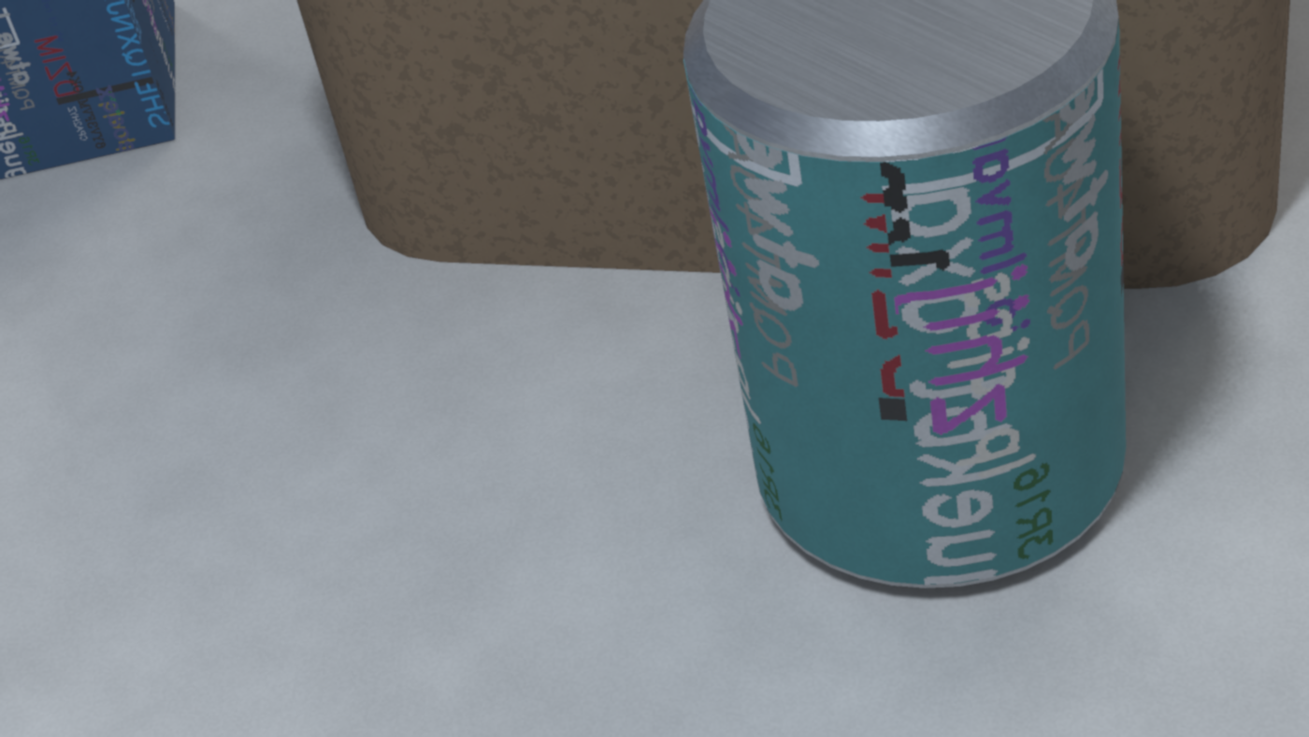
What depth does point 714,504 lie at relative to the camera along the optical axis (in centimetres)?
44.5

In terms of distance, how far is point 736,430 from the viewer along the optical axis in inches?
18.12

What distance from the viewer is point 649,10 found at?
1.491ft

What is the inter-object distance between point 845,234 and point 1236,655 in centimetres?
11.1

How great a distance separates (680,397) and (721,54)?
0.12m

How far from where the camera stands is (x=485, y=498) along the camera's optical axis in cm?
45.7

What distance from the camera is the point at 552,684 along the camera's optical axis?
416 millimetres

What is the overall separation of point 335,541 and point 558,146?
0.333 ft

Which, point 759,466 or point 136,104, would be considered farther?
point 136,104

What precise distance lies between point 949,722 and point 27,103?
0.30 meters

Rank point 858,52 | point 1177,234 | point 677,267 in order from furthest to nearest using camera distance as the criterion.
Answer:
point 677,267 > point 1177,234 > point 858,52

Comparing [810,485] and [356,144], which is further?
[356,144]

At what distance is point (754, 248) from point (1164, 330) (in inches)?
4.96

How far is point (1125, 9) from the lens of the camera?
0.43 m

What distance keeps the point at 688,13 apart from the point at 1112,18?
0.372ft

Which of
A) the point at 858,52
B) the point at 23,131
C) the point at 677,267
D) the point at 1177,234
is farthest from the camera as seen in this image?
the point at 23,131

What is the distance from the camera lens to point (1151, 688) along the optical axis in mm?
393

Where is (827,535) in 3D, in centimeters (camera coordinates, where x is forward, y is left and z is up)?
(41.5, -3.3, -3.2)

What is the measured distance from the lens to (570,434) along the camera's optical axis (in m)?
0.47

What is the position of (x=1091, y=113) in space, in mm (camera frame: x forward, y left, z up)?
(359, -72, 42)

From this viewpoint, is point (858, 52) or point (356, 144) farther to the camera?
point (356, 144)

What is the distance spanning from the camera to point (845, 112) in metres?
0.35

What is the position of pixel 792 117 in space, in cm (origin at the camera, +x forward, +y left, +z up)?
(35.3, -2.2, 4.1)
